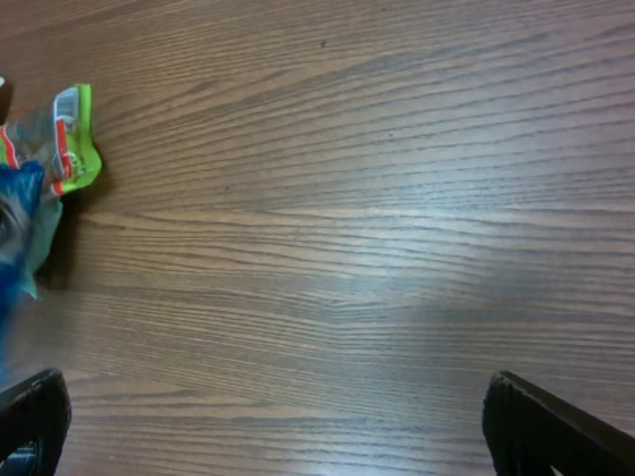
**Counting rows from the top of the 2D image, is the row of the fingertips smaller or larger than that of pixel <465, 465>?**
smaller

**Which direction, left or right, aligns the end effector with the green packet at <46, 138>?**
left

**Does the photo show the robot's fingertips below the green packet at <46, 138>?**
yes

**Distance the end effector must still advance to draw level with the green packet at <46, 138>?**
349mm

